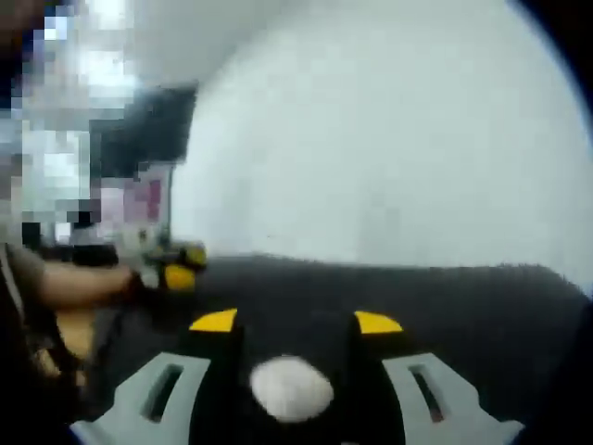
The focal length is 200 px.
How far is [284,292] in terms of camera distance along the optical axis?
0.387m

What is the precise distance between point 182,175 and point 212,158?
820mm

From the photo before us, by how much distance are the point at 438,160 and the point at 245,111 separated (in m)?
1.061

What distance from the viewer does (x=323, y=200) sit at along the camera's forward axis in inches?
27.93

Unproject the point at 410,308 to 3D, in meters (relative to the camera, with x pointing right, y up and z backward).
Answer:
(0.174, -0.129, -0.246)

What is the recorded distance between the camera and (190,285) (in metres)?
0.257

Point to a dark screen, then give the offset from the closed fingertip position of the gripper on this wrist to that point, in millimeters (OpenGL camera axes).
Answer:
(139, 149), offset (-691, 377, -469)

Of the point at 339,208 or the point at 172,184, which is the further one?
the point at 172,184

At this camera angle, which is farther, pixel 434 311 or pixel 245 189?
pixel 245 189

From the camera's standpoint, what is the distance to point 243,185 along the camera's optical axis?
1.044 m

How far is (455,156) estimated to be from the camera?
15.32 inches

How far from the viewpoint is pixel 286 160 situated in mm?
822

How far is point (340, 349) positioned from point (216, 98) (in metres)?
1.795

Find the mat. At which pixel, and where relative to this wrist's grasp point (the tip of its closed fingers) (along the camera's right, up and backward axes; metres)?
[445, 297], offset (0.242, -0.069, -0.122)

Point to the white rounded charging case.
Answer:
(291,388)

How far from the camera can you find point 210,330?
0.259ft

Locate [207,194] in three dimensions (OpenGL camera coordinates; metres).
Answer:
(-0.679, 0.227, -1.357)

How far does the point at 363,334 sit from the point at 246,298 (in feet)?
1.024

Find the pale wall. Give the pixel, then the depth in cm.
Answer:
(389, 149), 52.8 cm

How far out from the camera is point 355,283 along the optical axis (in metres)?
0.418

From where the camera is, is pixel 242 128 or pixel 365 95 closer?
pixel 365 95
